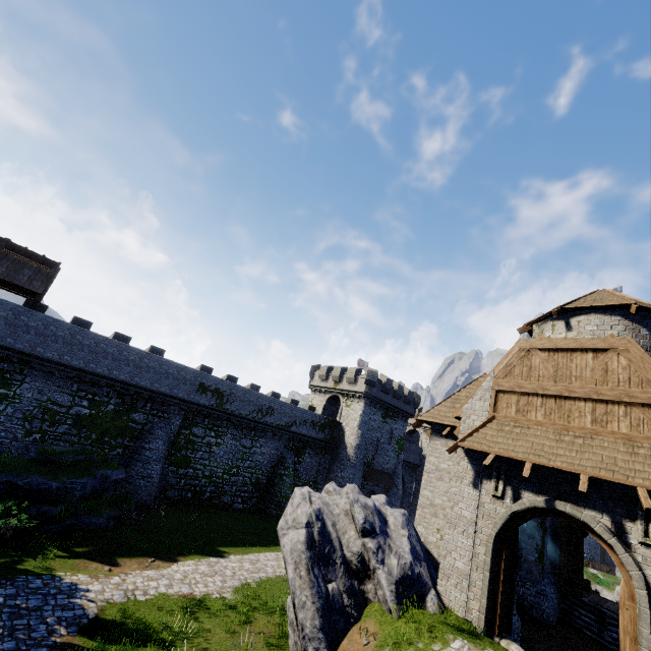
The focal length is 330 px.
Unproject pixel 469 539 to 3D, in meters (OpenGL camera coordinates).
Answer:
(4.63, -6.89, -10.47)

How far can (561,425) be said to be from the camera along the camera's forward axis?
10086mm

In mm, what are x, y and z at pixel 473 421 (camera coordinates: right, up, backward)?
(5414, -3516, -11906)

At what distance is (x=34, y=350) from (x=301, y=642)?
2213 cm

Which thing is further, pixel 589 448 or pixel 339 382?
pixel 339 382

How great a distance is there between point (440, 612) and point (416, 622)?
76cm

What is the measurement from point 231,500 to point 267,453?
508cm

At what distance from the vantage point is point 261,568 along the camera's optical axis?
1883cm

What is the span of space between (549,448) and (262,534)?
2244 centimetres

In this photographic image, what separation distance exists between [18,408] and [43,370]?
2.51 m

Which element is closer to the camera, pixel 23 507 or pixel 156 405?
pixel 23 507

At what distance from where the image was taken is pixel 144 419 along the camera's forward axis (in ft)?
82.3

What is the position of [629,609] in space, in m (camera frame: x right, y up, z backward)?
(7.27, -6.80, -7.79)

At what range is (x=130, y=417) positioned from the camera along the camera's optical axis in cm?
2444

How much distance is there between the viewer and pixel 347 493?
12.6 m

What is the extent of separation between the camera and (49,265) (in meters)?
22.9

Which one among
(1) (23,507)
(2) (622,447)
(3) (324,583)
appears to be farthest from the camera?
(1) (23,507)

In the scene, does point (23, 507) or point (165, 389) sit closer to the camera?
point (23, 507)

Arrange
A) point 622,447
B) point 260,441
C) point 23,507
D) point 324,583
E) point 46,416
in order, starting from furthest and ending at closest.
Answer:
point 260,441, point 46,416, point 23,507, point 324,583, point 622,447

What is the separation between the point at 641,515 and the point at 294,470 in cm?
3061

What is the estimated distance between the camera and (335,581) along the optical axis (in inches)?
408

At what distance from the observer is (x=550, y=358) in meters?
11.1

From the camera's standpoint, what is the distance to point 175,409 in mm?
26641
